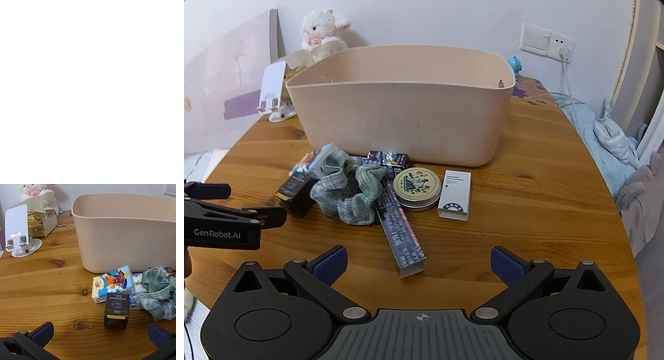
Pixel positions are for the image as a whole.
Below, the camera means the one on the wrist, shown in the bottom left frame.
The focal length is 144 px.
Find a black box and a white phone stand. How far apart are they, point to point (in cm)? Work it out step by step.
Black box: at (116, 311), depth ≈ 18.5 cm
White phone stand: at (19, 230), depth ≈ 29.2 cm
Offset in the image plane ≈ 28.1 cm
Depth offset = 29.2 − 18.5 = 10.7 cm
Distance = √(offset in the image plane² + depth offset²) = √(28.1² + 10.7²) = 30.1 cm
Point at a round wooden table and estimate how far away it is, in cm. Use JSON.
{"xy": [34, 288], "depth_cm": 25.8}
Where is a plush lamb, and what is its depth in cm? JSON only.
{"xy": [37, 184], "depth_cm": 37.7}
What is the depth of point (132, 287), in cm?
20.2
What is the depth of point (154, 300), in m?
0.185
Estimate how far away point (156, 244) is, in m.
0.214
